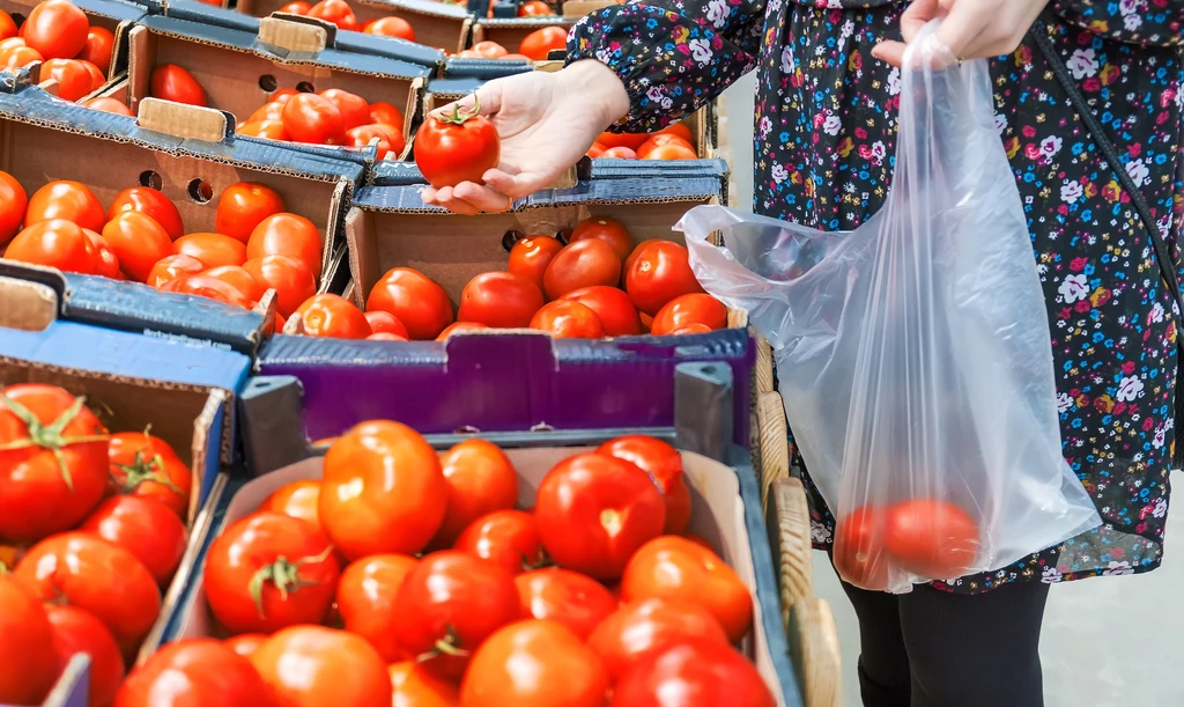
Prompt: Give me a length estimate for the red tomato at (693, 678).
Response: 7.2 cm

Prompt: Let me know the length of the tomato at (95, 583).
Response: 7.8 cm

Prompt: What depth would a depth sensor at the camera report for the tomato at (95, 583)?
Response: 90.7 cm

